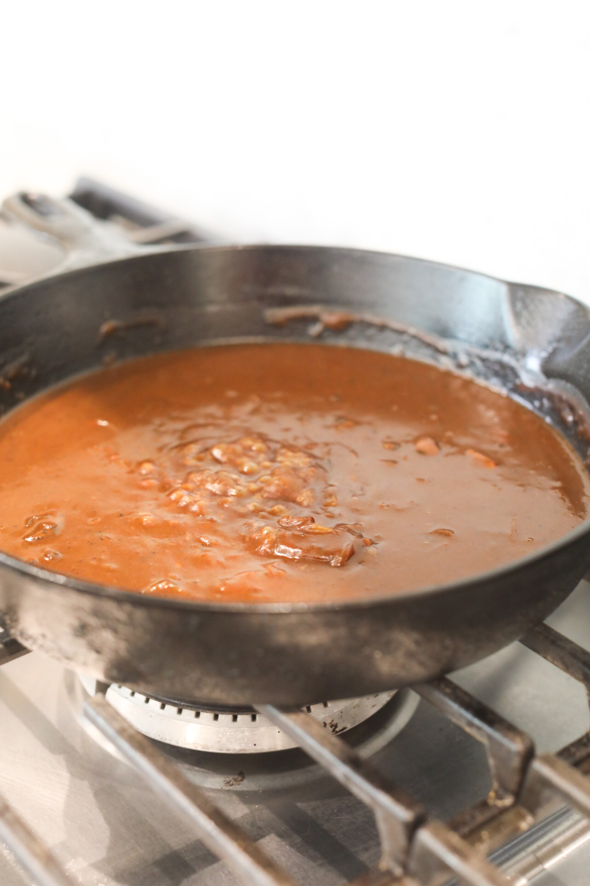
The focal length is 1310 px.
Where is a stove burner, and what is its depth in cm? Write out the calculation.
Position in the image: (252, 764)
Edges: (79, 724), (382, 748)
Size in the image = sqrt((382 - 79)^2 + (748 - 724)^2) = 304 px
Actual size: about 12.0 cm
Distance from the camera = focal length * actual size / size in the image = 1310 * 12.0 / 304 = 51.7 cm
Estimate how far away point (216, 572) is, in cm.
49.8
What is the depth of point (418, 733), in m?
0.528
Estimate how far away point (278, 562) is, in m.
0.504
